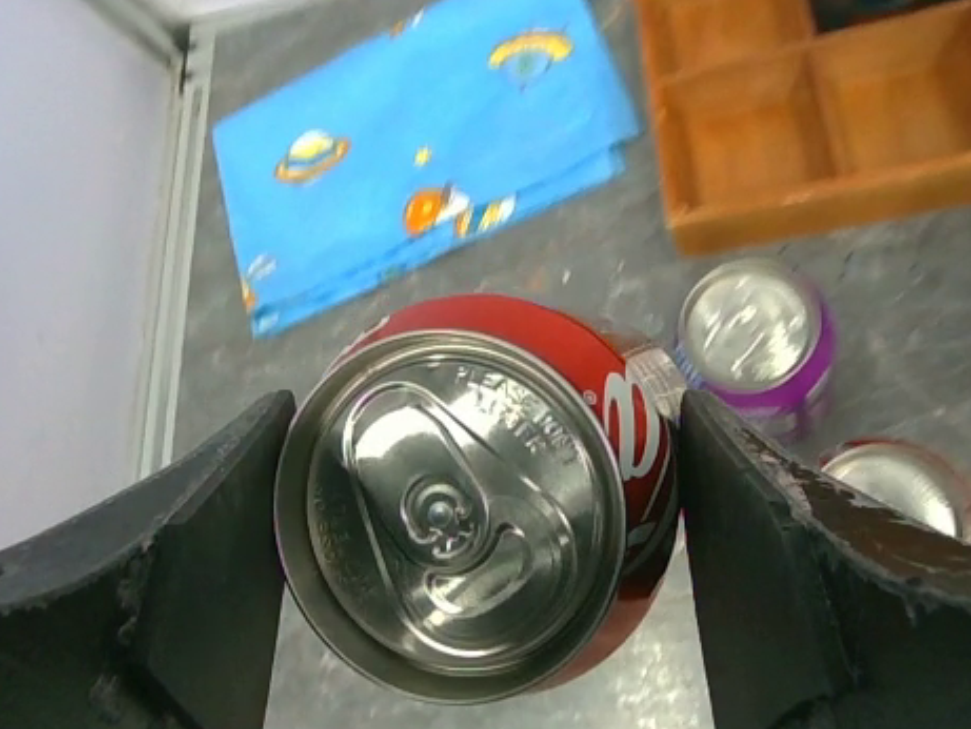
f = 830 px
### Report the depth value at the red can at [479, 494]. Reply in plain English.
Roughly 11.7 centimeters from the viewpoint.

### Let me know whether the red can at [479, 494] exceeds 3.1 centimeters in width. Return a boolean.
true

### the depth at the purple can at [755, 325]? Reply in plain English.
The purple can at [755, 325] sits about 32.9 centimeters away.

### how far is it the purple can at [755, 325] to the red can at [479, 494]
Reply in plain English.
It's about 23.7 centimeters.

